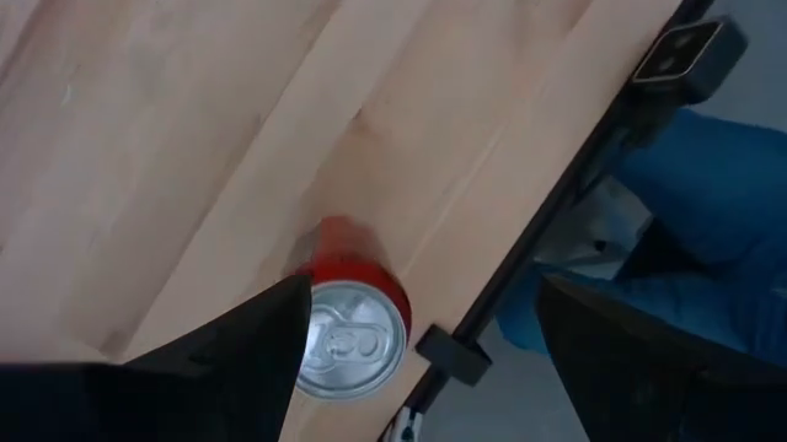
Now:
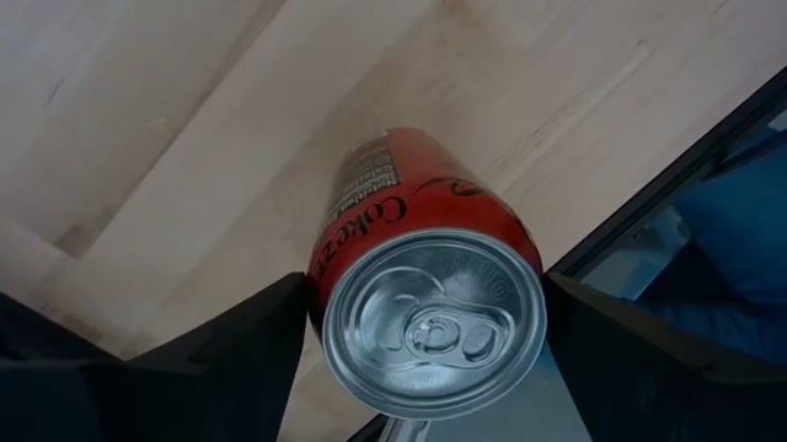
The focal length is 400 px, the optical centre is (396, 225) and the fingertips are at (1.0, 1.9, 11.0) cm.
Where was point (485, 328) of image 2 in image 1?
[371, 336]
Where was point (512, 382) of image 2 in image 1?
[394, 368]
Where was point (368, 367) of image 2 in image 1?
[308, 372]
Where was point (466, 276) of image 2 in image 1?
[356, 306]
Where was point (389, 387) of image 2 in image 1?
[323, 383]
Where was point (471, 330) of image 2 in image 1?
[363, 339]
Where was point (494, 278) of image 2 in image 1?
[373, 306]
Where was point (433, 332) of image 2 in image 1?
[340, 342]
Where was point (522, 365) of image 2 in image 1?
[398, 356]
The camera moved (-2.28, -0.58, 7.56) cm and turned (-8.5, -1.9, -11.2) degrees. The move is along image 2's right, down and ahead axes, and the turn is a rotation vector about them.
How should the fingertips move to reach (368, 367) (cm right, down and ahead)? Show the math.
In image 1: (308, 372)
Lens distortion: small
Corrected for the turn = (308, 372) rotated by (8.5, 1.9, 11.2) degrees = (305, 290)
Parallax in y = 290 - 367 = -77 px
Pixels from centre = 290 - 225 = 65 px
Depth = (focal length * move down - pixels from centre * move ahead) / parallax = (400 * (-0.58) - 65 * 7.56) / (-77) = (-232 - 491.4) / (-77) = -723.4 / (-77) = 9.4 cm
Right of the camera = (x - centre x) * depth / focal length = (368 - 396) * 9.4 / 400 = -0.7 cm
Down from the camera = (y - centre y) * depth / focal length = (367 - 225) * 9.4 / 400 = 3.3 cm
From the fingertips = (right, down, depth) - fingertips = (-0.7, 3.3, 9.4) - (1.0, 1.9, 11.0) = (-1.7, 1.4, -1.6) cm
Is that point where the fingertips would close? yes
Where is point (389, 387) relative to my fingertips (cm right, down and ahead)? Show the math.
In image 1: (323, 383)
Lens distortion: small
Corrected for the turn = (323, 383) rotated by (8.5, 1.9, 11.2) degrees = (317, 303)
Parallax in y = 303 - 387 = -84 px
Pixels from centre = 303 - 225 = 78 px
Depth = (focal length * move down - pixels from centre * move ahead) / parallax = (400 * (-0.58) - 78 * 7.56) / (-84) = (-232 - 589.68) / (-84) = -821.68 / (-84) = 9.8 cm
Right of the camera = (x - centre x) * depth / focal length = (389 - 396) * 9.8 / 400 = -0.2 cm
Down from the camera = (y - centre y) * depth / focal length = (387 - 225) * 9.8 / 400 = 4.0 cm
From the fingertips = (right, down, depth) - fingertips = (-0.2, 4.0, 9.8) - (1.0, 1.9, 11.0) = (-1.2, 2.1, -1.2) cm
Is that point where the fingertips would close? maybe
